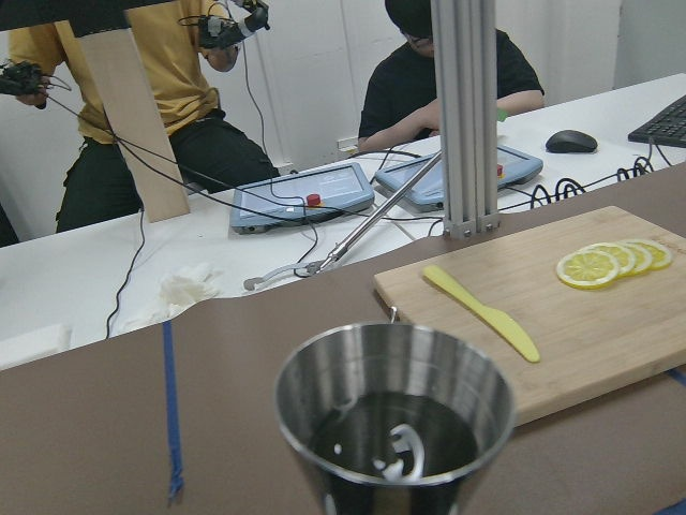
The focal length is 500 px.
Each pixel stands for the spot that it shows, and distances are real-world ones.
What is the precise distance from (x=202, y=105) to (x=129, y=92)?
493 millimetres

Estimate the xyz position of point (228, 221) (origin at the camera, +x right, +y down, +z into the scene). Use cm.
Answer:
(-24.5, -8.3, 106.5)

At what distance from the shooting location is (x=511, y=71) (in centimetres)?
153.0

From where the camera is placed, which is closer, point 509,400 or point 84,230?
point 509,400

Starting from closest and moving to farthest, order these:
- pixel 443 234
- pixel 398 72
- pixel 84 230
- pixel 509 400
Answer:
pixel 509 400 → pixel 443 234 → pixel 84 230 → pixel 398 72

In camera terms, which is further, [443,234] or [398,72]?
[398,72]

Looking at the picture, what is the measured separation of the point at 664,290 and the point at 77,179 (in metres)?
1.348

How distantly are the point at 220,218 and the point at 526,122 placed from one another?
0.852 metres

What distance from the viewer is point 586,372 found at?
39.5 cm

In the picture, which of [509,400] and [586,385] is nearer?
[509,400]

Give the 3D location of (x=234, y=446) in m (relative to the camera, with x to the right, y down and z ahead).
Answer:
(-0.089, 0.152, 0.406)

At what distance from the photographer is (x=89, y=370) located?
521mm

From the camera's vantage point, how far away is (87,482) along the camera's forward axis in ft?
1.300

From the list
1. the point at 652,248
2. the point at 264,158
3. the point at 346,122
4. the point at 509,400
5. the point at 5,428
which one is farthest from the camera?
the point at 346,122

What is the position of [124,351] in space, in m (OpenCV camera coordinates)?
(-0.237, 0.099, 0.540)

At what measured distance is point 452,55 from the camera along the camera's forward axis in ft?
1.729

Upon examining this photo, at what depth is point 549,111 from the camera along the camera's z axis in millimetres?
1408

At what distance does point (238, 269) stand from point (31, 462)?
48.6cm

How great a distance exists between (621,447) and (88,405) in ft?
1.502

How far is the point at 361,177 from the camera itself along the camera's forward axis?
3.550 ft

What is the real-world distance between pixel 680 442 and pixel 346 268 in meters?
0.375

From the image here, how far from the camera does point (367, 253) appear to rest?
2.816 feet

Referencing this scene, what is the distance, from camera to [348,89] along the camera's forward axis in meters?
2.479
